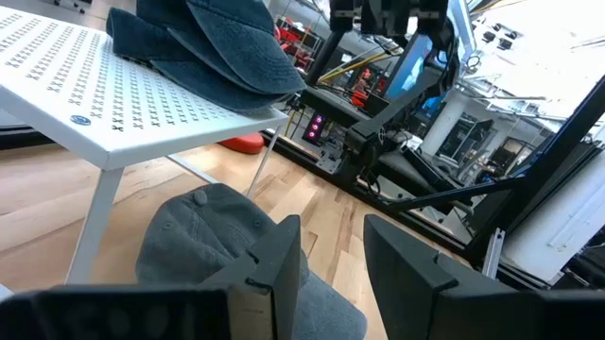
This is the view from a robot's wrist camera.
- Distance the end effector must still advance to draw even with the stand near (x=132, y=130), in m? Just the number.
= 0.082
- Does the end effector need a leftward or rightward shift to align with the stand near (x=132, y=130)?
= left
